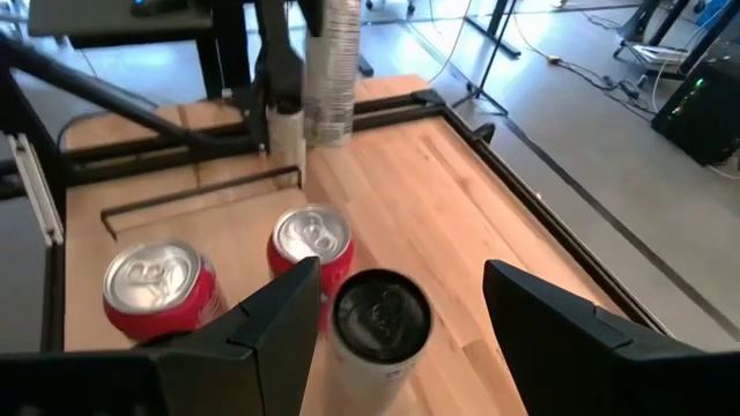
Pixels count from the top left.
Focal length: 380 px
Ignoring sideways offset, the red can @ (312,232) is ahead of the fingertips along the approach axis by 0.150m.
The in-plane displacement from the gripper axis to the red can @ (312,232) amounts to 0.057m left and 0.056m down.
